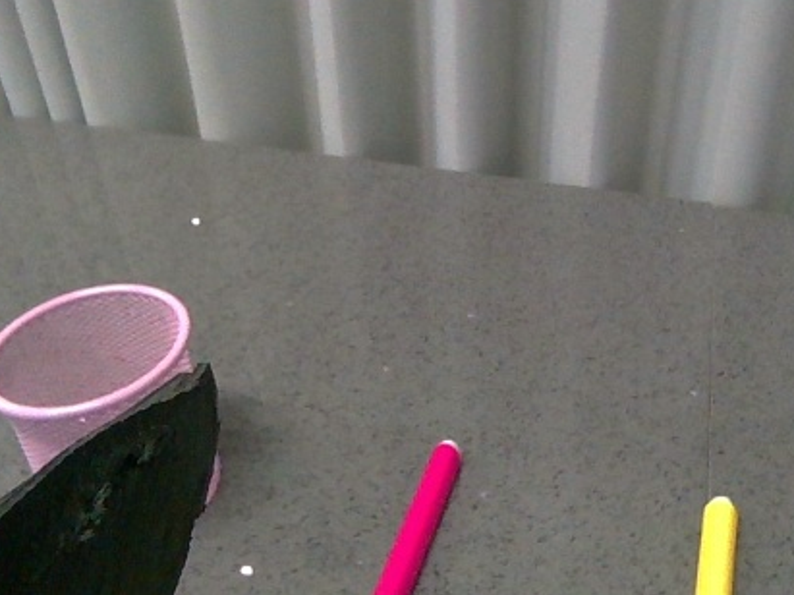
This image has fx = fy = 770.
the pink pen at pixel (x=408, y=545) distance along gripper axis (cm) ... 16
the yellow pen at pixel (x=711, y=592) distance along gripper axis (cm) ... 13
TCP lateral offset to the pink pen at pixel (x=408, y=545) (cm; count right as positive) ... -4
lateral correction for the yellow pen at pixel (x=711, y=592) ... right
